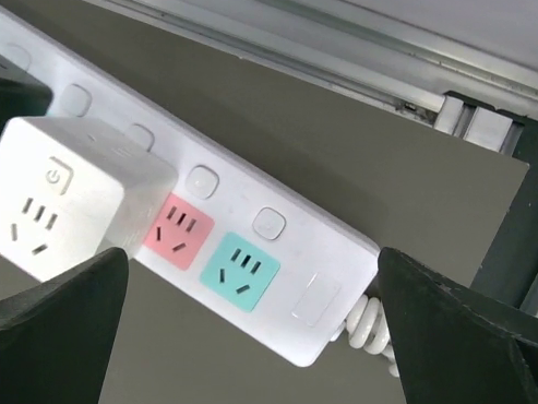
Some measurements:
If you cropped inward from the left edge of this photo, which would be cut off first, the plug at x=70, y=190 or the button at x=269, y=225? the plug
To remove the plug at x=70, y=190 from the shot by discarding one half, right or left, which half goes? left
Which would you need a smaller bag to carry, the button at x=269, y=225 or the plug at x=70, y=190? the button
